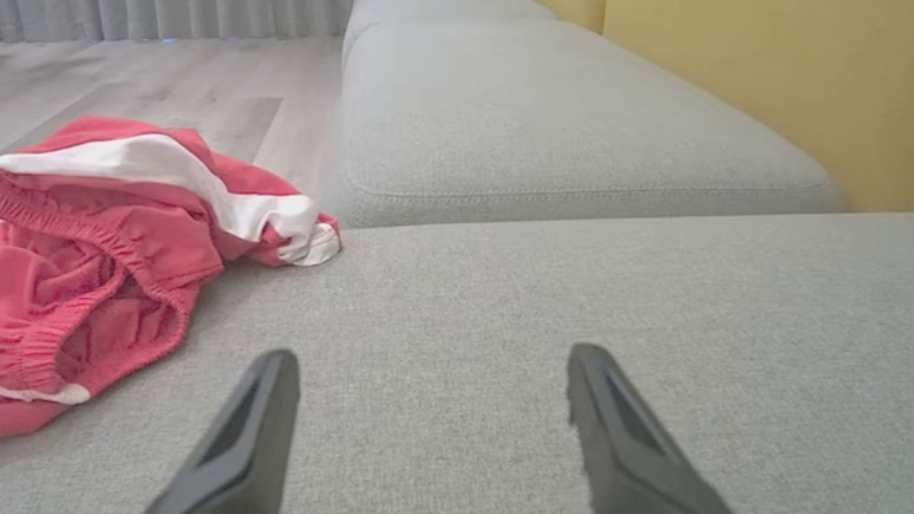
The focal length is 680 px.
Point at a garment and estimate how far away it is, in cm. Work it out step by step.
Pixel: (130, 212)
Opposite edges: (12, 154), (138, 368)
Apparent size = sqrt((138 - 12)^2 + (368 - 154)^2) = 248 px
True size: about 12.3 cm
Depth = focal length * true size / apparent size = 680 * 12.3 / 248 = 33.7 cm
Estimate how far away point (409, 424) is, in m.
0.293
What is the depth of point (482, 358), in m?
0.333
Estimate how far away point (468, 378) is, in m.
0.319
